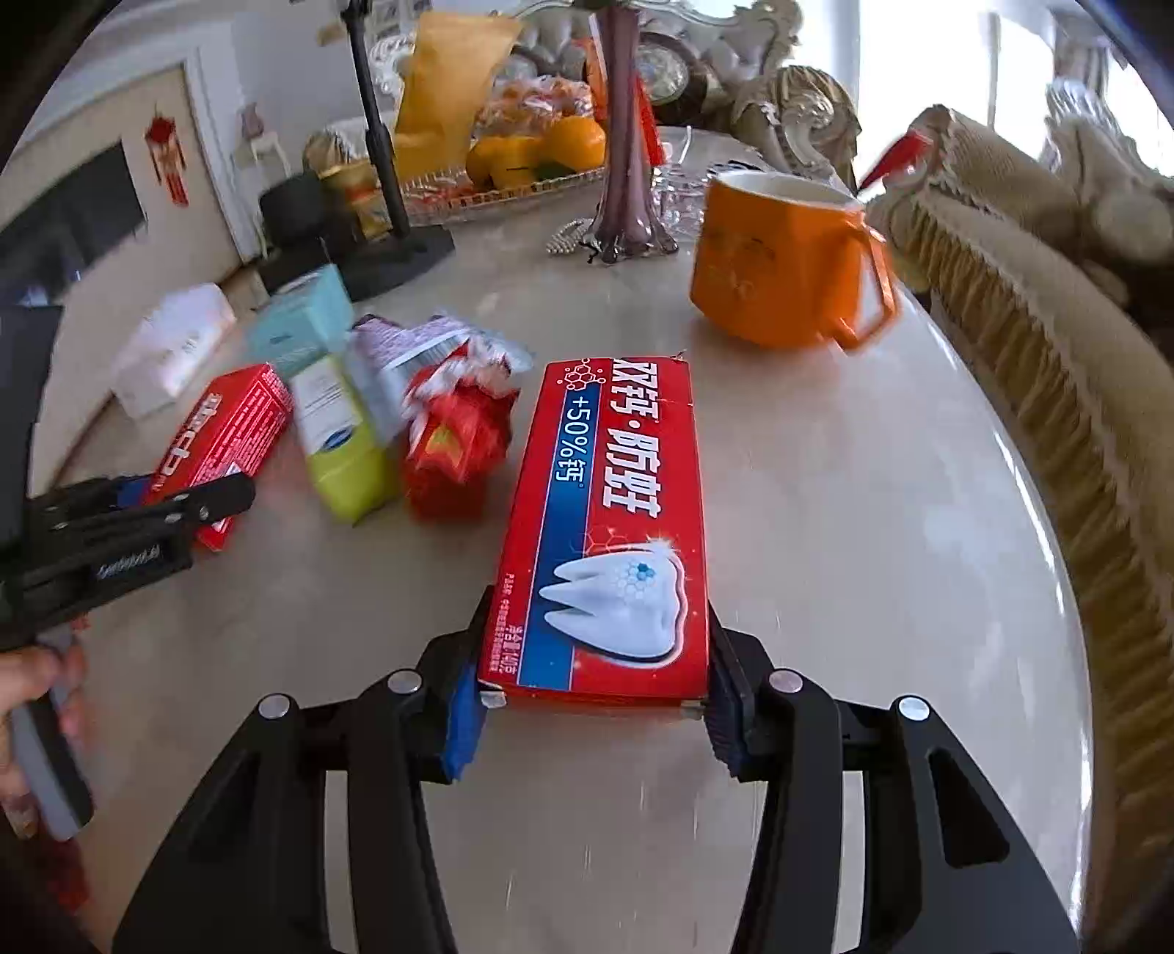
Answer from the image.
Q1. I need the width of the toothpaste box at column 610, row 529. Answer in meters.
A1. 0.047 meters.

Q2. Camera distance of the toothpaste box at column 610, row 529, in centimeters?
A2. 10.6 centimeters.

